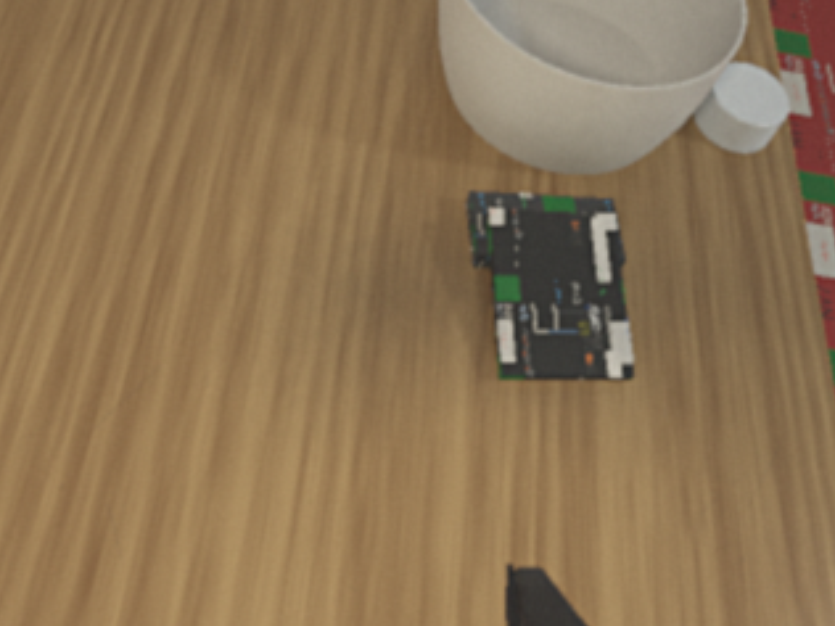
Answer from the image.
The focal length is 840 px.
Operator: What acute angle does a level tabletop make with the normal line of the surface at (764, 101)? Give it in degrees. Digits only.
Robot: 90
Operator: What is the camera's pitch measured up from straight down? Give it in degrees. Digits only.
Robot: 33
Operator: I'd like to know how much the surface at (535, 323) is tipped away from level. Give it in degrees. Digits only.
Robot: 10
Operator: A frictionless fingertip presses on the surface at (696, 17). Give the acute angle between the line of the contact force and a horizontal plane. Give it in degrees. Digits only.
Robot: 8
